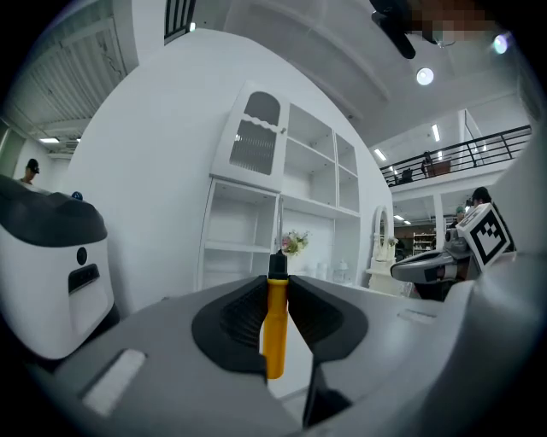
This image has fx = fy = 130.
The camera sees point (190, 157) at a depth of 60.3 cm.
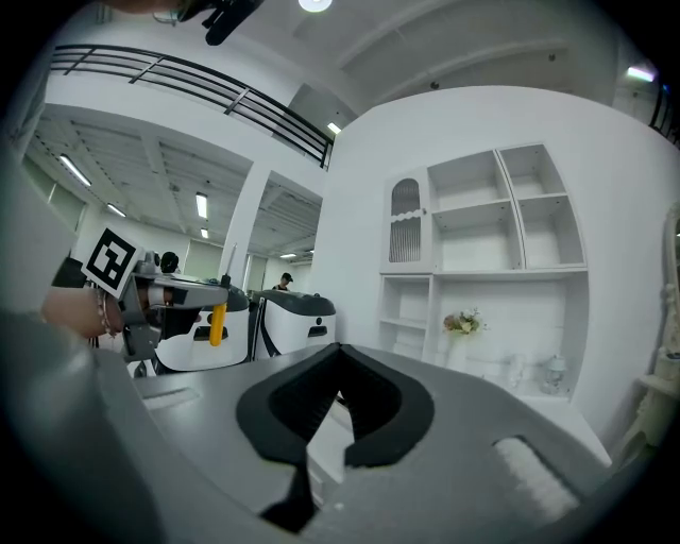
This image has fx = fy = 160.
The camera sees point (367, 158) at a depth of 158.4 cm.
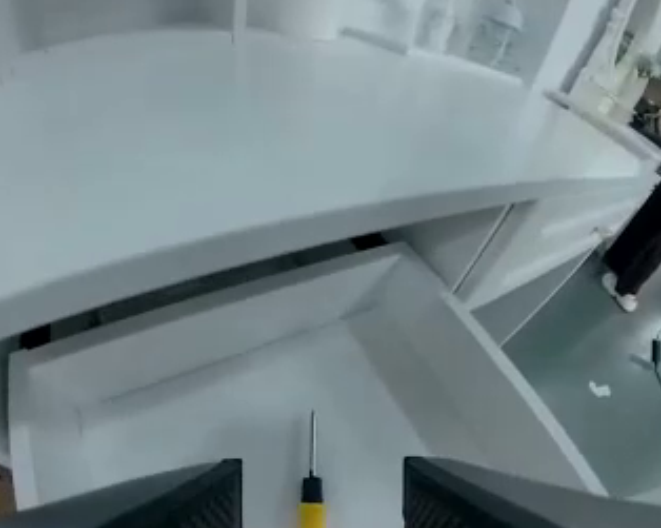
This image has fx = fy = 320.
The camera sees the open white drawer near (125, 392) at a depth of 23.1 cm.
